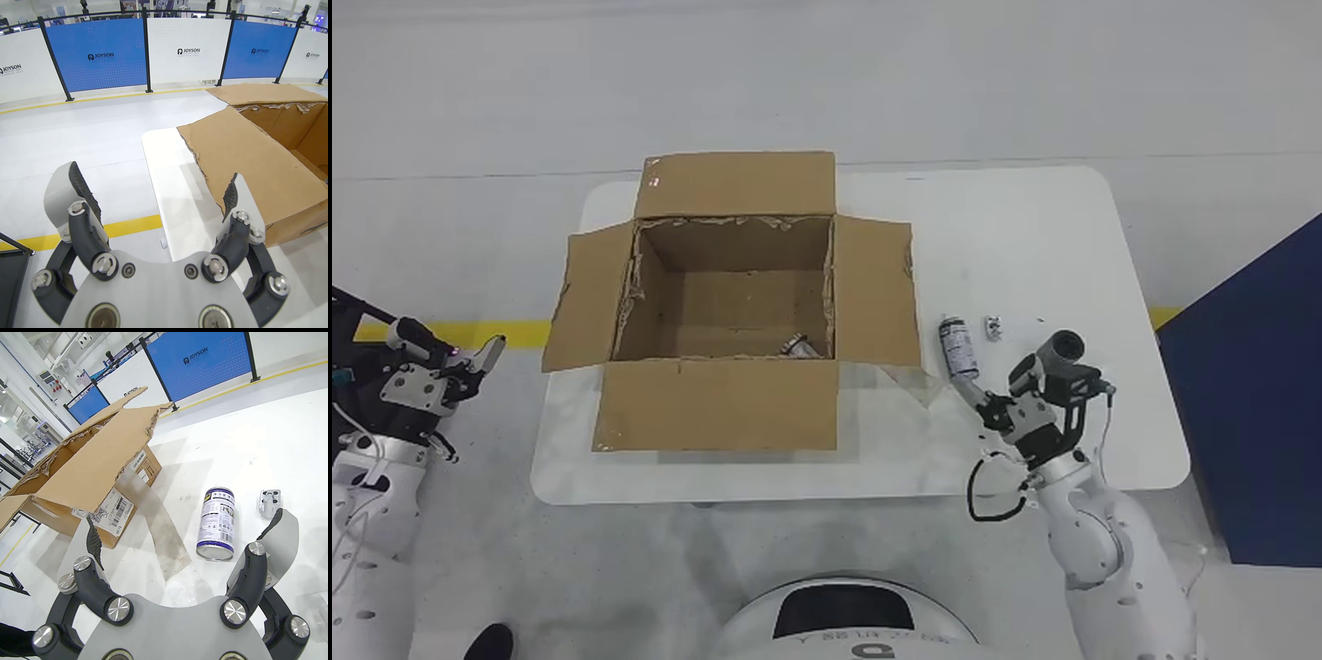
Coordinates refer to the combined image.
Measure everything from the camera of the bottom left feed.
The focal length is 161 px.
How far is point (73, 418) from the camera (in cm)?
407.5
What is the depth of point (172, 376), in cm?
258.3
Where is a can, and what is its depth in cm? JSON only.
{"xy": [218, 523], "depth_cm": 19.7}
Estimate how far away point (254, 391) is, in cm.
202.0
